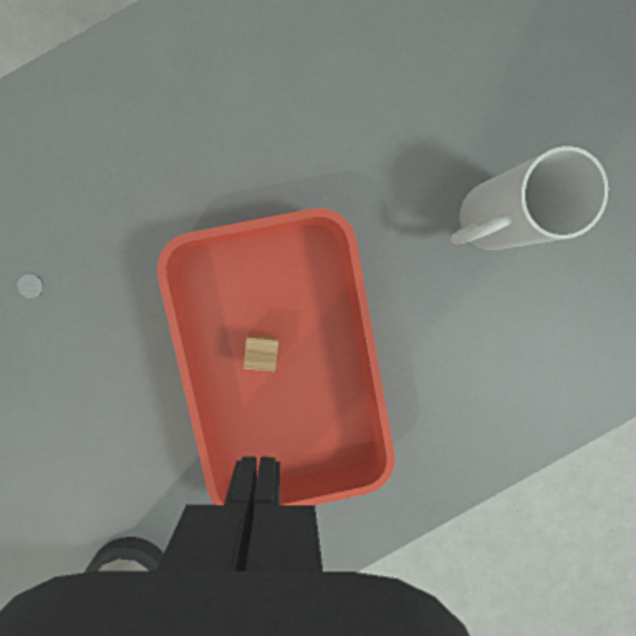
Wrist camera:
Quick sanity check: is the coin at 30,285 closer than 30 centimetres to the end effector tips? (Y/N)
N.

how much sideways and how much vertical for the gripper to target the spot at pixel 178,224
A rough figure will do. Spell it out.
Ten centimetres left / fourteen centimetres up.

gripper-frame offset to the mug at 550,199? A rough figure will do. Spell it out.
Twenty-seven centimetres right / sixteen centimetres up / twenty-three centimetres forward.

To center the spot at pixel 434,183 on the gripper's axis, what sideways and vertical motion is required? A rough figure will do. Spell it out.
Seventeen centimetres right / eighteen centimetres up.

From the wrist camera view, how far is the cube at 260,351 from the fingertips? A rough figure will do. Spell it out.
Twenty-two centimetres.

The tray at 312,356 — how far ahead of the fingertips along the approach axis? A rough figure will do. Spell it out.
Twenty-five centimetres.

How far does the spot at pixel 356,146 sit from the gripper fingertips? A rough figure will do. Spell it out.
Thirty-five centimetres.

